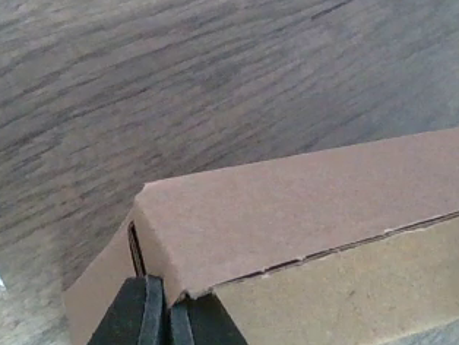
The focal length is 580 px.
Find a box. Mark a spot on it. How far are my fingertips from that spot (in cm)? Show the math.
Where the fingertips would meet: at (165, 310), depth ≈ 9.5 cm
Box: at (339, 250), depth ≈ 9.1 cm
Forward = object depth - fingertip depth = 9.1 - 9.5 = -0.4 cm
Right of the fingertips ≈ 2.8 cm
Down from the fingertips ≈ -1.1 cm
Distance = √(forward² + right² + down²) = √((-0.4)² + 2.8² + (-1.1)²) = 3.0 cm
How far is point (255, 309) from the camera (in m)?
0.090
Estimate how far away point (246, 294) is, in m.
0.087
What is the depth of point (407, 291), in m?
0.102
